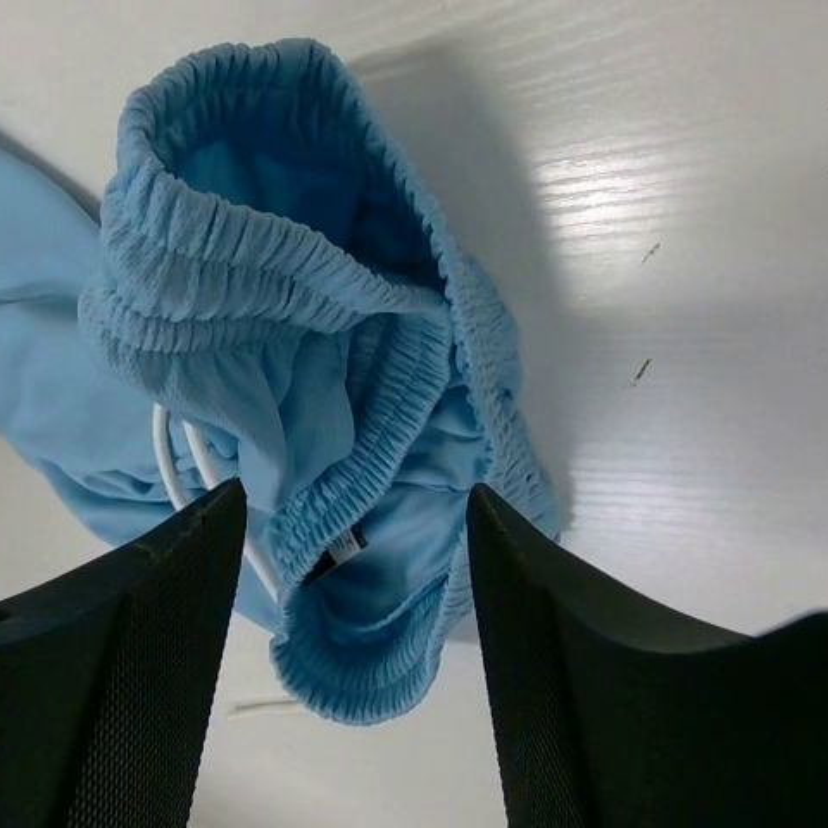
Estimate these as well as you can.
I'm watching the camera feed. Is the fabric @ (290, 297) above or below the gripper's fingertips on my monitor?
above
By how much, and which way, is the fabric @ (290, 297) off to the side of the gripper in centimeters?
1.9 to the left
